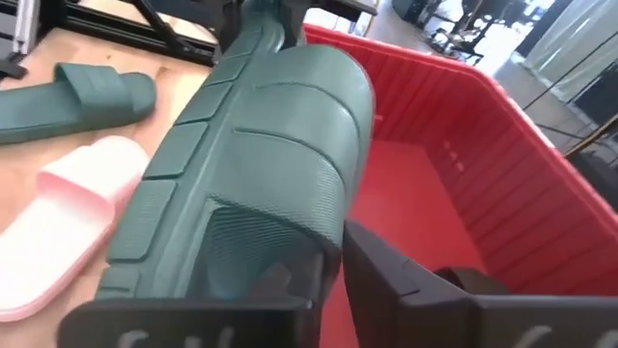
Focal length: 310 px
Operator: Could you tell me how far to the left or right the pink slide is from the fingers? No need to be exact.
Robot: Just about 28 cm left.
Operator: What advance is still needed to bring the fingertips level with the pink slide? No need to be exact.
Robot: Roughly 20 cm ahead of the tips.
